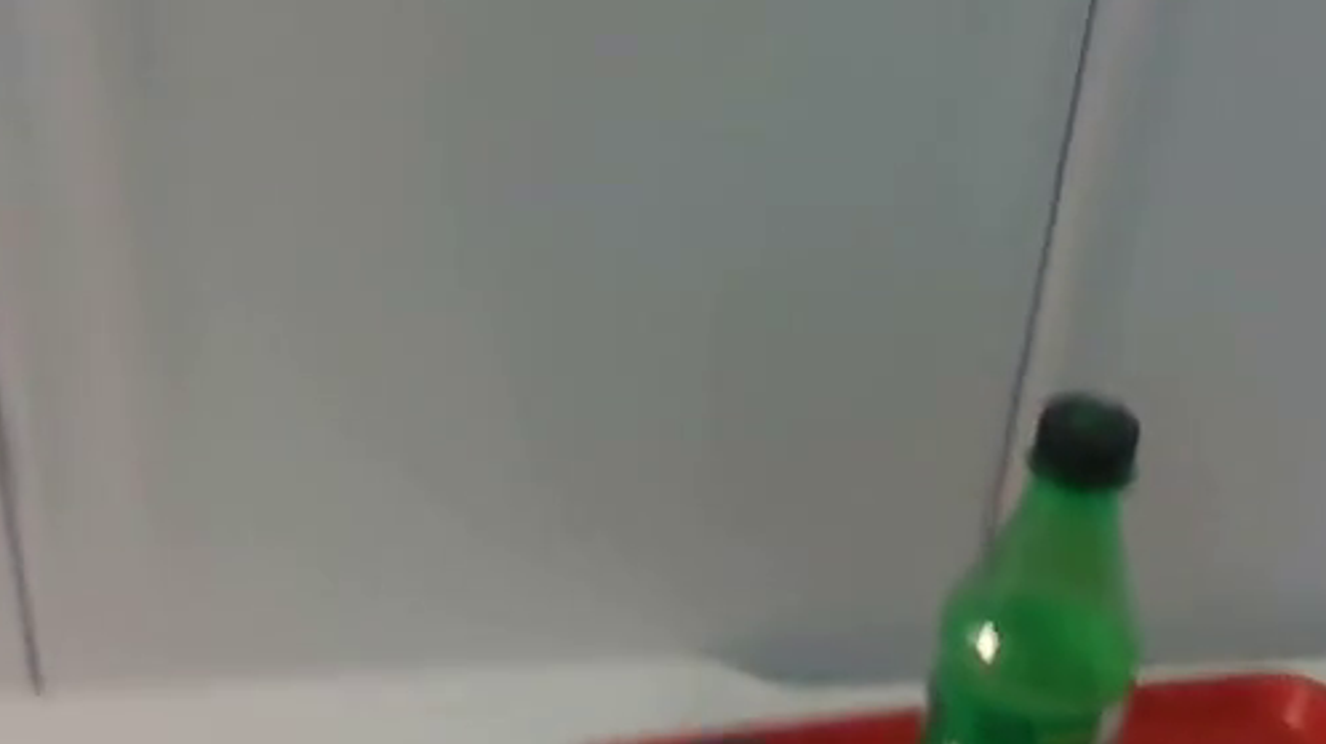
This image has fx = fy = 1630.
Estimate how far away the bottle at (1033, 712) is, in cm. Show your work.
Physical size: about 5.6 cm
Opposite edges: (928, 692), (1117, 728)
Size in pixels = sqrt((1117 - 928)^2 + (728 - 692)^2) = 192 px
Distance from the camera = focal length * physical size / size in pixels = 1630 * 5.6 / 192 = 47.5 cm
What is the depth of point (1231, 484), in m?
0.740
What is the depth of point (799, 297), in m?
0.633
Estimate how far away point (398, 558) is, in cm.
65.8
